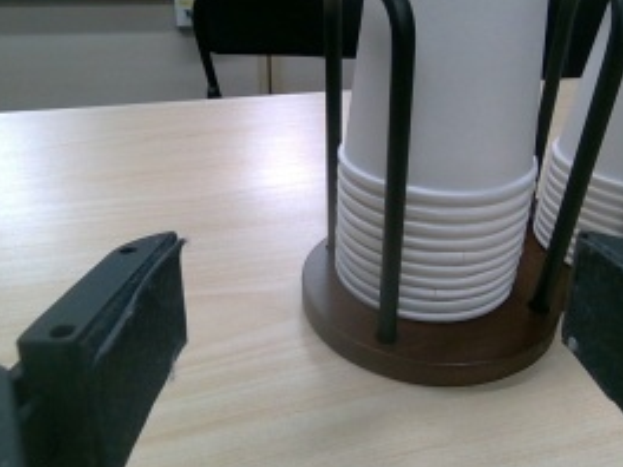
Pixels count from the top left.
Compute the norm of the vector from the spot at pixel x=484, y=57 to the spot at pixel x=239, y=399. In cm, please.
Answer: 13.7
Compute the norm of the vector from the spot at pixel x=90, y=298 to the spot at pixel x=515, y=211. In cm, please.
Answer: 14.9
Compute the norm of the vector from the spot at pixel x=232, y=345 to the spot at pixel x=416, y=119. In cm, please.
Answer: 11.1
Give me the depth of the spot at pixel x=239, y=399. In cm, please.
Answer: 17.8
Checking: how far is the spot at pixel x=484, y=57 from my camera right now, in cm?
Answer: 15.3
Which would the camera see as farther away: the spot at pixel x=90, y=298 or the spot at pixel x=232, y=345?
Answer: spot at pixel x=232, y=345
